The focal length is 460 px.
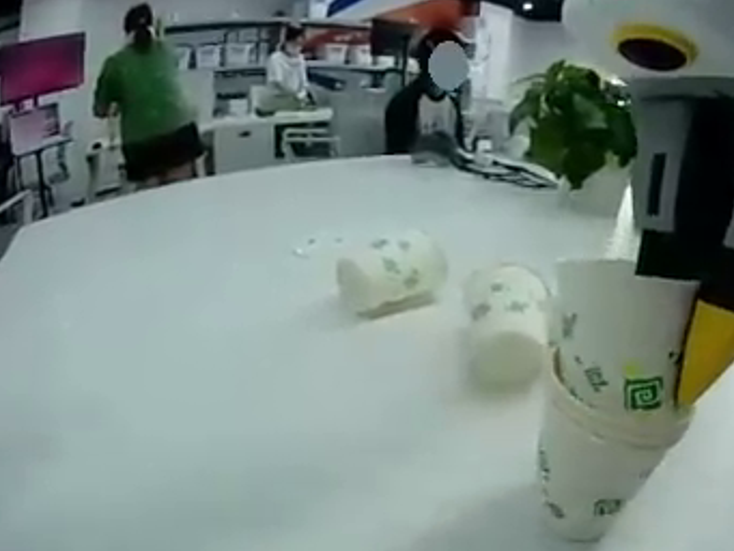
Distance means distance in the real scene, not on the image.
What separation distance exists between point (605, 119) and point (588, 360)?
29.18 inches

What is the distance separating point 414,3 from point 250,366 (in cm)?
578.4

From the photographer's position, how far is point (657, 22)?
100 millimetres

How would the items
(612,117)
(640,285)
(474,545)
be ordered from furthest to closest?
(612,117) → (474,545) → (640,285)

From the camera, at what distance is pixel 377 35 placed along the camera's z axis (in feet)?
12.578

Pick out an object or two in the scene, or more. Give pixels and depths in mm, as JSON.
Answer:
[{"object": "printed paper cup", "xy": [614, 345], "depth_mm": 153}, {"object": "potted plant", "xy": [575, 115], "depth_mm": 760}, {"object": "white table", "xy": [188, 427], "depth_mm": 285}]

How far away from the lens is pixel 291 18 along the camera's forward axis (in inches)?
179.28

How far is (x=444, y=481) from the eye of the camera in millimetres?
239

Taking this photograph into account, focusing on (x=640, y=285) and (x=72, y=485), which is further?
(x=72, y=485)

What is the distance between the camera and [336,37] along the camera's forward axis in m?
4.778

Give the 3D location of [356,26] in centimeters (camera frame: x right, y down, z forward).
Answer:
(-25.7, -292.0, 480.6)

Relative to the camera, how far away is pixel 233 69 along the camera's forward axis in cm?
448.8

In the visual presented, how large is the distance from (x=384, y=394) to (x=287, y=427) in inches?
2.88

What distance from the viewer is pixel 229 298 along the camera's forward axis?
461 mm

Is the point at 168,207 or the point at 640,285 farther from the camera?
the point at 168,207

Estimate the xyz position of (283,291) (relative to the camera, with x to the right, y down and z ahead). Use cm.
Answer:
(-8.7, 1.5, 47.1)

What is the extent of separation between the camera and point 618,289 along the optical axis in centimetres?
15.1

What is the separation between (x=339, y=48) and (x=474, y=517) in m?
5.385
